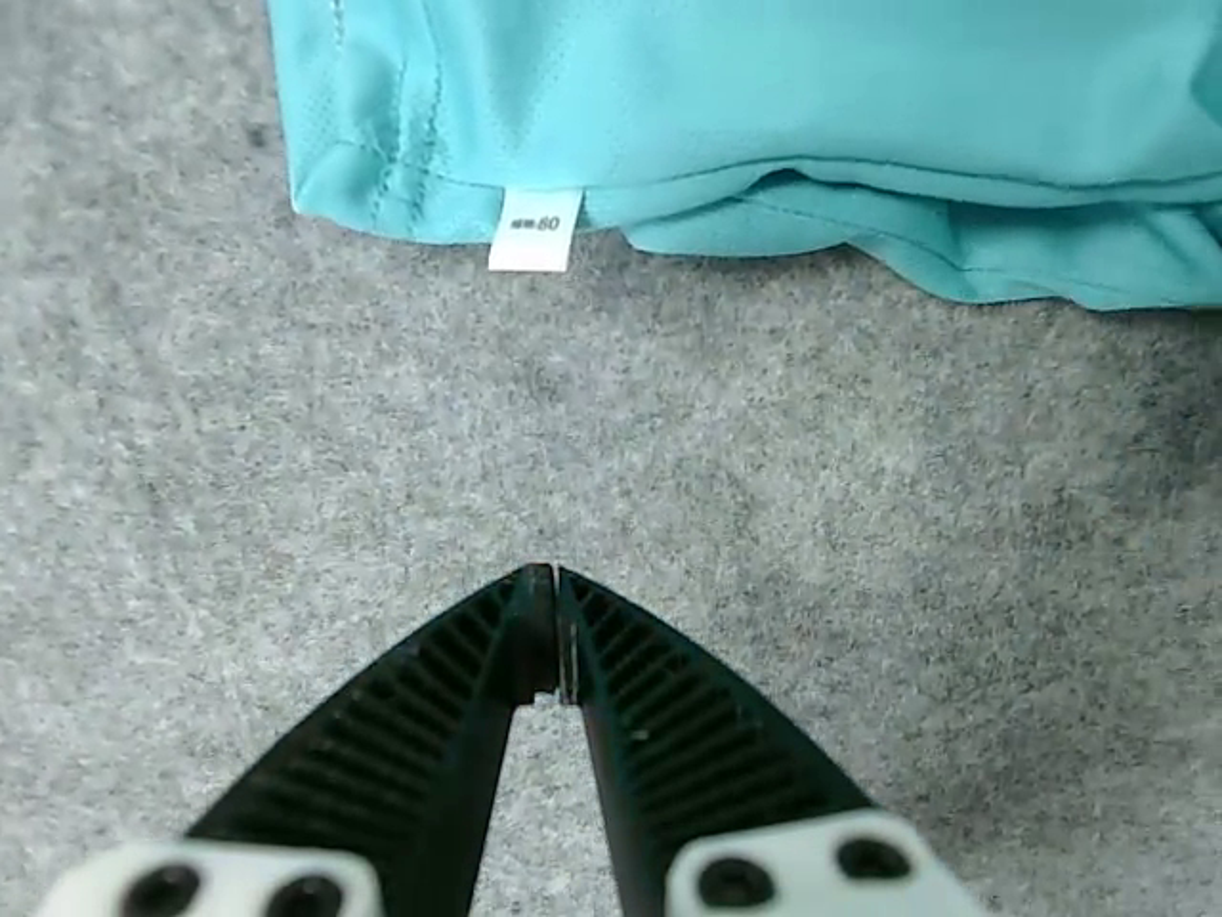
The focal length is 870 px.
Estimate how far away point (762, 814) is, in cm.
8.2
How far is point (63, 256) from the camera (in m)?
0.176
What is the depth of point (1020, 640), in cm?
19.9
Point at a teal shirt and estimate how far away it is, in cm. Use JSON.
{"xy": [1012, 151], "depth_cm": 14.8}
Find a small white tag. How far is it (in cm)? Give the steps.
Pixel: (537, 228)
Edge pixels: (534, 269), (536, 191)
Apparent size = sqrt((536 - 534)^2 + (269 - 191)^2) = 78 px
Actual size ≈ 1.4 cm
Depth = focal length * actual size / apparent size = 870 * 1.4 / 78 = 15.6 cm
